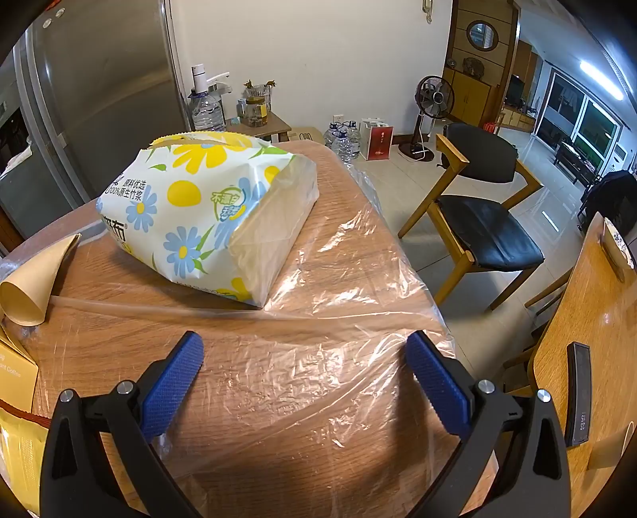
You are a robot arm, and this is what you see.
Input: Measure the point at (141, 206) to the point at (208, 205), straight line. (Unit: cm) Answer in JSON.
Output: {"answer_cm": 4.4}
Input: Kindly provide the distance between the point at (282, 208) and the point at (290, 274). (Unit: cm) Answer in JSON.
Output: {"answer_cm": 3.7}
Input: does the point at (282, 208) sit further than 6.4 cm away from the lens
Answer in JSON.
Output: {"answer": true}
